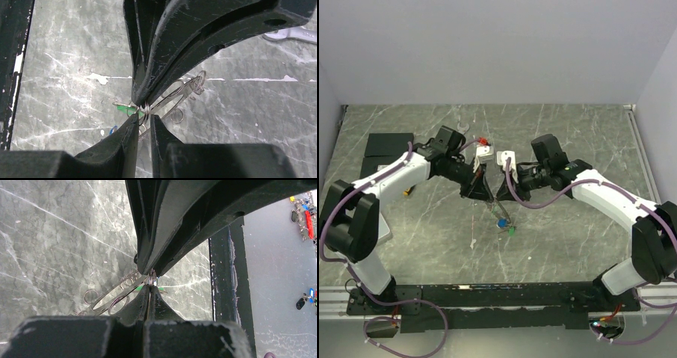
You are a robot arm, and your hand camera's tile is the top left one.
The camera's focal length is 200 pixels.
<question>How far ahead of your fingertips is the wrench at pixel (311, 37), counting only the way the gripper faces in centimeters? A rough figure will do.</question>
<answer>19 centimetres</answer>
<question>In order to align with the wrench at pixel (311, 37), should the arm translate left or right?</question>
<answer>right</answer>
